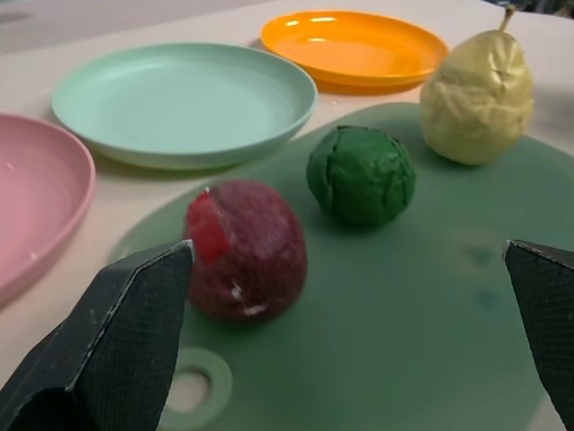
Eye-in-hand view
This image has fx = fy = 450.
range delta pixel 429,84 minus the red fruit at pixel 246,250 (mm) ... 122
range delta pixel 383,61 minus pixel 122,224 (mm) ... 219
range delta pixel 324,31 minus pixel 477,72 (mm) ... 253
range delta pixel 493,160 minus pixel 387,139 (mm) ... 77
